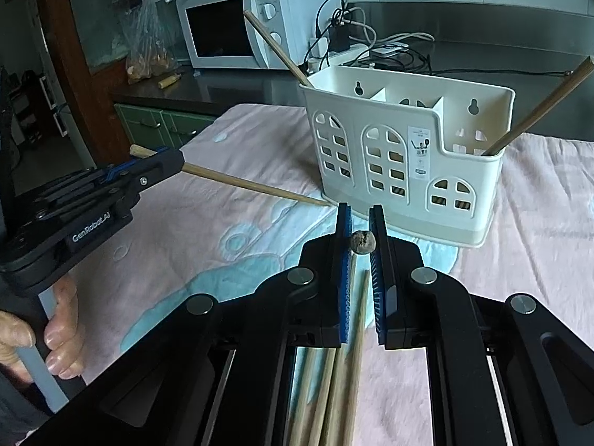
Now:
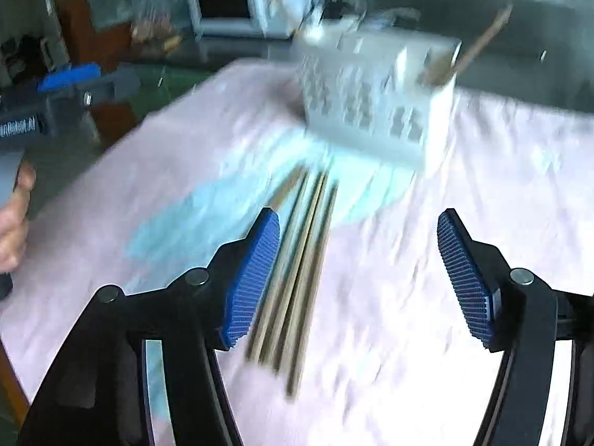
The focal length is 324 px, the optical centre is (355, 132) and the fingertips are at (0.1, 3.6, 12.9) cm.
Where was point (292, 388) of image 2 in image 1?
out of view
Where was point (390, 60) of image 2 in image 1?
[426, 115]
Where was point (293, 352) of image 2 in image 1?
out of view
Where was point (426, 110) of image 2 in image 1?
[478, 177]
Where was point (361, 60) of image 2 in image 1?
[388, 112]
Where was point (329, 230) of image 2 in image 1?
[363, 331]
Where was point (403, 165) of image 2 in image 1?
[448, 239]
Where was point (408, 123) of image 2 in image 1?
[455, 191]
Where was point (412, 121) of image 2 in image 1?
[459, 189]
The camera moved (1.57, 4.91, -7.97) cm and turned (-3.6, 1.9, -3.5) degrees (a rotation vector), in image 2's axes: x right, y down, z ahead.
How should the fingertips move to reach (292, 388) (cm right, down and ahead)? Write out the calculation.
In image 1: out of view, so can't triangulate
Depth ≈ 18.3 cm
Right of the camera ≈ -4.7 cm
Down from the camera ≈ 19.1 cm
From the fingertips = (right, down, depth) − fingertips = (-4.7, 19.1, 18.3) − (0.1, 3.6, 12.9) = (-4.8, 15.5, 5.4) cm
If I closed now, would that point be between the fingertips? no
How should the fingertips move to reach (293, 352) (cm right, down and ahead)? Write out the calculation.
In image 1: out of view, so can't triangulate
Depth ≈ 20.9 cm
Right of the camera ≈ -4.9 cm
Down from the camera ≈ 17.3 cm
From the fingertips = (right, down, depth) − fingertips = (-4.9, 17.3, 20.9) − (0.1, 3.6, 12.9) = (-5.0, 13.7, 8.0) cm
If I closed now, would that point be between the fingertips? no
